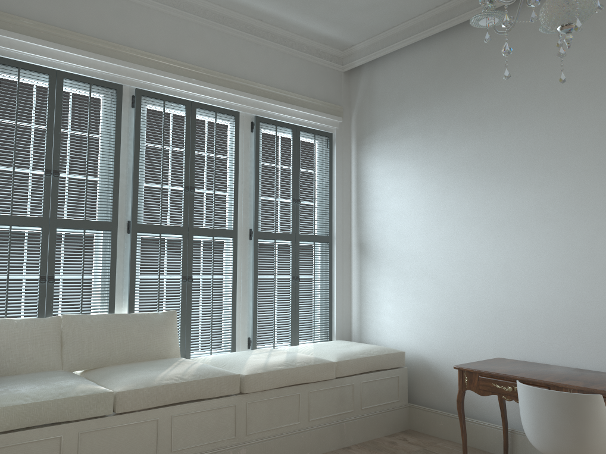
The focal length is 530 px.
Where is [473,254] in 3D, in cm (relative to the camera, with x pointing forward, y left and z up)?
(396, -128, -21)

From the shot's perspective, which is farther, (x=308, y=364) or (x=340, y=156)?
(x=340, y=156)

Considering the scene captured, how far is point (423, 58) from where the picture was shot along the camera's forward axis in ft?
14.6

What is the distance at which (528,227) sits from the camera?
3647 millimetres

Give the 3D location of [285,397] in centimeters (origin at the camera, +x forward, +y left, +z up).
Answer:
(348, 12, -113)

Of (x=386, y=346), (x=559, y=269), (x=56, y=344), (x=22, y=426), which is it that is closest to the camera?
(x=22, y=426)

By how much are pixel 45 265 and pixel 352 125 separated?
2.99m

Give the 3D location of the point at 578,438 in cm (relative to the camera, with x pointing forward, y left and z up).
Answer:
(236, -123, -94)

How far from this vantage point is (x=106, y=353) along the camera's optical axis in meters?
3.34

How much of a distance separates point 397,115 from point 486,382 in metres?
2.43

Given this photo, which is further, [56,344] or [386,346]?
[386,346]

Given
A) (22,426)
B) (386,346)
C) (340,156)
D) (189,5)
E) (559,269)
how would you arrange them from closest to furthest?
(22,426)
(559,269)
(189,5)
(386,346)
(340,156)

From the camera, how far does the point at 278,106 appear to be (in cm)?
455

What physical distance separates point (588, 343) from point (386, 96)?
2.60 metres

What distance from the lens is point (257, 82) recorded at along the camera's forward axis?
445cm

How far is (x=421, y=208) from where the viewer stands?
14.3 feet

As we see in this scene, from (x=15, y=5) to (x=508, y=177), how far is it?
136 inches

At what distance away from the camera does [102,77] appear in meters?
3.63

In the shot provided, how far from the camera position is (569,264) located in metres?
3.41

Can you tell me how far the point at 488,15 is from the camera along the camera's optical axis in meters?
1.76

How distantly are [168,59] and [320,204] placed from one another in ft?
6.01

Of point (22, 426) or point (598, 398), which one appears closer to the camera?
point (598, 398)

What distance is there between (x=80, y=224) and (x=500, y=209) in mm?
2903
